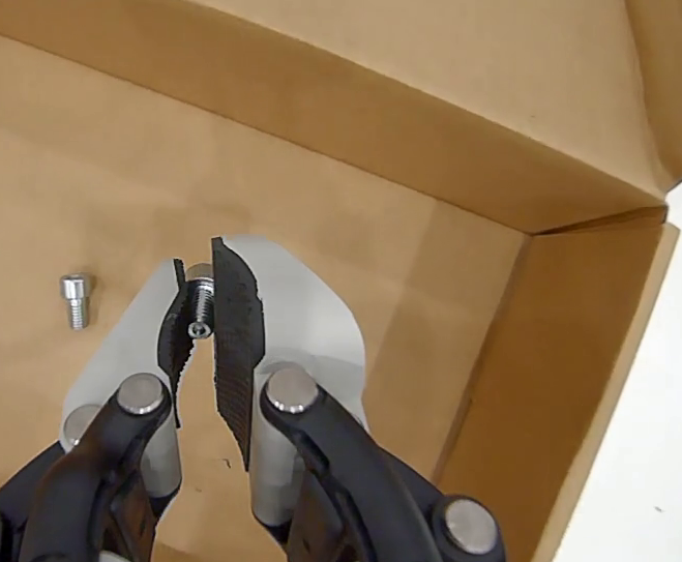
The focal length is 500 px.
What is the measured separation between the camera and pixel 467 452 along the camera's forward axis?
20.6 cm

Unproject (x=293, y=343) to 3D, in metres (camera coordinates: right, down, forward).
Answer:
(-0.011, 0.013, 0.098)

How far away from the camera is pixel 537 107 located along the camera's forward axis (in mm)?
156

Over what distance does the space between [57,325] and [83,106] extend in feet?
0.300

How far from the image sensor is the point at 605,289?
6.84 inches

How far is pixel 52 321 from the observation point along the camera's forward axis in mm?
187

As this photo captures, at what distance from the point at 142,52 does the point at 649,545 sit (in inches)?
11.88

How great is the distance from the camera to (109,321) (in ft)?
0.628

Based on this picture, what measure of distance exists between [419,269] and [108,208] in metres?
0.131

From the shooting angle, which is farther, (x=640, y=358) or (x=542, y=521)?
(x=640, y=358)

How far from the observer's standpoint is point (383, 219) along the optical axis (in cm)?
21.0

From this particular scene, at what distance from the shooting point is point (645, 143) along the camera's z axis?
16.7 centimetres

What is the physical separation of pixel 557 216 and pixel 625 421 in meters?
0.107

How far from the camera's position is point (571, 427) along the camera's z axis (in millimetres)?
164

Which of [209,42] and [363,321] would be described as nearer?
[209,42]

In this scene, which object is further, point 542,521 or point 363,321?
point 363,321

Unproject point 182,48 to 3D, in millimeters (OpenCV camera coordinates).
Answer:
(-53, -76, 153)

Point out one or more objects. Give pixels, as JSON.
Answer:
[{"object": "bolt", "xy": [199, 297]}]
